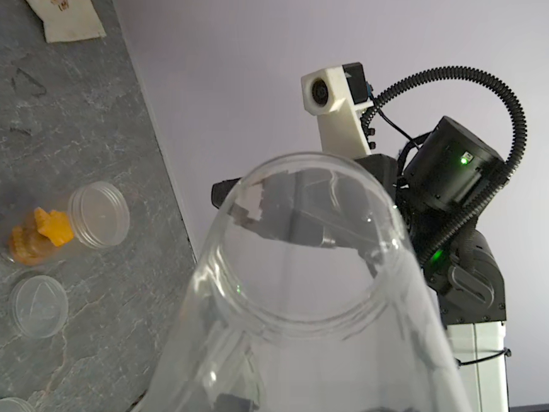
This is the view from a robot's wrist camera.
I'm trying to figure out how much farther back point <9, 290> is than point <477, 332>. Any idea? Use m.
about 0.099 metres
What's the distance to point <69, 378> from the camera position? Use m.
about 0.494 metres
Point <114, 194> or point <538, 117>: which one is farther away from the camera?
point <538, 117>
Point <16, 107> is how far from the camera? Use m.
about 0.513 metres
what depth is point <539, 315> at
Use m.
about 0.692 metres
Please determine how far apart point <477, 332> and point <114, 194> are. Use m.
about 0.374 metres
